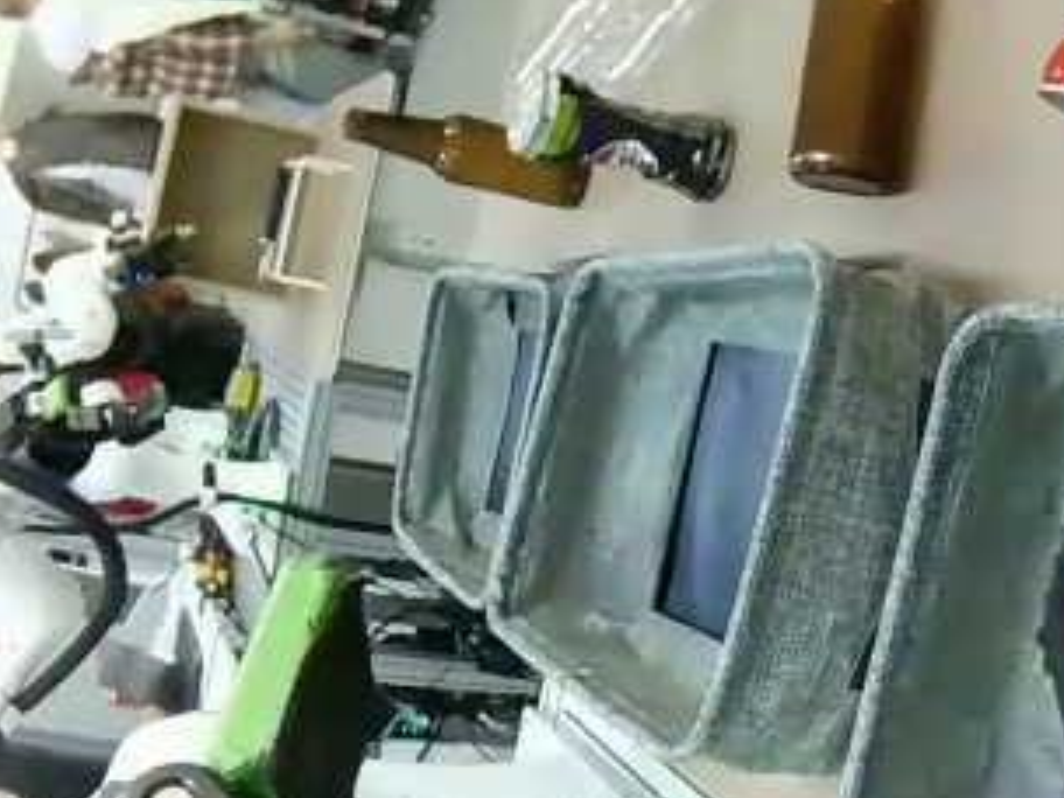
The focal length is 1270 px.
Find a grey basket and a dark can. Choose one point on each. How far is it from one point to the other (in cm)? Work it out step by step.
Grey basket: at (1062, 400), depth ≈ 45.7 cm
Dark can: at (565, 120), depth ≈ 75.2 cm
Gap across the image ≈ 24.5 cm
Depth gap = 75.2 − 45.7 = 29.5 cm
Straight-line distance = √(gap across the image² + depth gap²) = √(24.5² + 29.5²) = 38.3 cm
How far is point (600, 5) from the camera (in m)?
1.05
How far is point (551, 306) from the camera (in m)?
0.80
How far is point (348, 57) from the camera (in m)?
4.92
